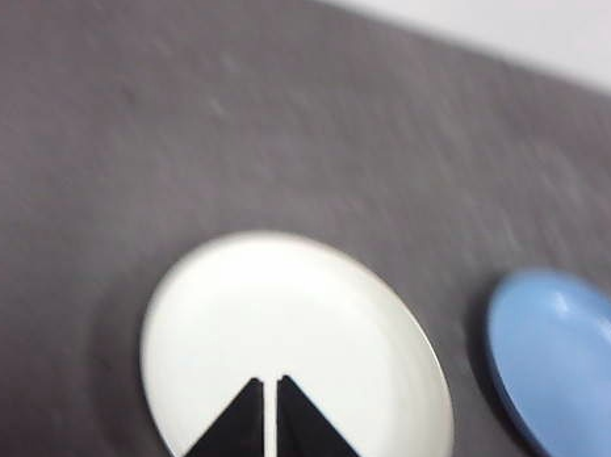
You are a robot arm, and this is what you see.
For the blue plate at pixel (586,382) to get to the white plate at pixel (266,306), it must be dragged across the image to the left.
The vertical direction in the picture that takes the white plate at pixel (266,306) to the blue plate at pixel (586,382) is down.
